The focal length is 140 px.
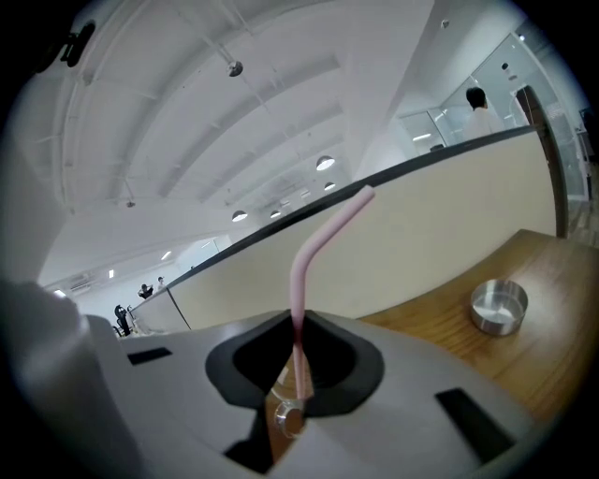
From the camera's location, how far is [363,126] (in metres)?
2.779

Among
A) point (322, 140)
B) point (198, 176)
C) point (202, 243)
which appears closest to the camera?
point (198, 176)

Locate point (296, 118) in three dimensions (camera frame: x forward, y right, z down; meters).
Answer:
(2.909, -0.121, -3.034)

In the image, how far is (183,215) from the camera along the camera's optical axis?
3533mm

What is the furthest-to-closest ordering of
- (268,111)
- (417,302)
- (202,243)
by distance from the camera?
1. (202,243)
2. (268,111)
3. (417,302)

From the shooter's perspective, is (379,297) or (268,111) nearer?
(379,297)

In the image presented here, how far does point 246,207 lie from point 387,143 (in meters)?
5.291

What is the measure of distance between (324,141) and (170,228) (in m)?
5.305

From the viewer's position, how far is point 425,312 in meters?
0.206

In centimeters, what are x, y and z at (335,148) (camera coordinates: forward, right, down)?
(444.1, 122.1, -323.3)

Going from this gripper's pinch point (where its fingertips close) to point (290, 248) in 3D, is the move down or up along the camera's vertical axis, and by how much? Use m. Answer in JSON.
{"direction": "up", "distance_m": 0.034}

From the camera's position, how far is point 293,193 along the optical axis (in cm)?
582.5

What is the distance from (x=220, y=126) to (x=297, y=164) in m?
2.874

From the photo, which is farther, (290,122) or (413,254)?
(290,122)

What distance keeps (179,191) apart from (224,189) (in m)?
1.429

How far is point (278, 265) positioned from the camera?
0.315 metres

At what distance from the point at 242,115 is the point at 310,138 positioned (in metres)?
2.109

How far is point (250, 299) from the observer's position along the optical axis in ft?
1.169

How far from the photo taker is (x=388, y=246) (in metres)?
0.254

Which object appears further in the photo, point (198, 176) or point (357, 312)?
point (198, 176)

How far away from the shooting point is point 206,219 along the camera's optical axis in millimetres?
4276

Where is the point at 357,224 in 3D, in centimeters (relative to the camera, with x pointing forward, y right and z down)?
(26.1, 10.8, -2.8)

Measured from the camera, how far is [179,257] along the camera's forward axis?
439.4 cm

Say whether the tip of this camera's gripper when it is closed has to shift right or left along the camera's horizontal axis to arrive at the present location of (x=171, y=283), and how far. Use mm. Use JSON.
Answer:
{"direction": "left", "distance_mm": 554}

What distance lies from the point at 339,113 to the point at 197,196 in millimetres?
4980

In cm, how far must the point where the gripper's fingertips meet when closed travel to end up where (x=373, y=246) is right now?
21.9

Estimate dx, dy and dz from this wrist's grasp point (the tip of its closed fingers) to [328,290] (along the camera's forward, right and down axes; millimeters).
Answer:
(192, 68, 60)
